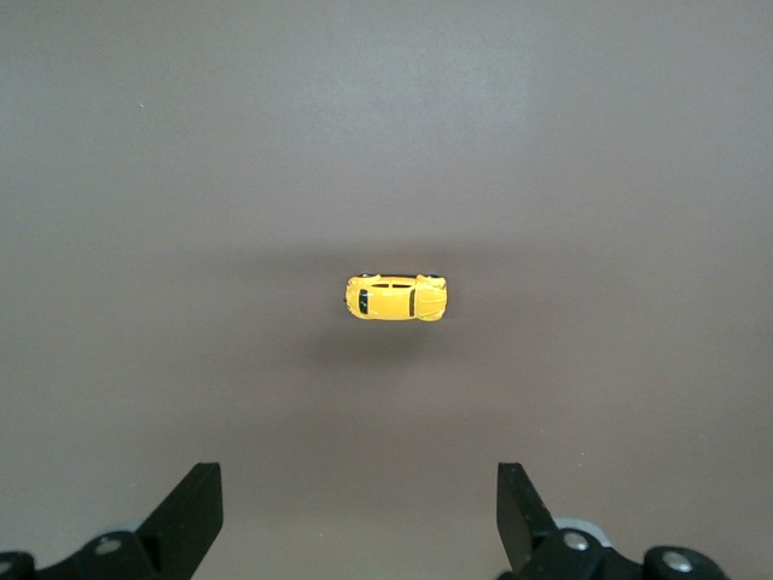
how far to the car from the fingertips ~31 centimeters
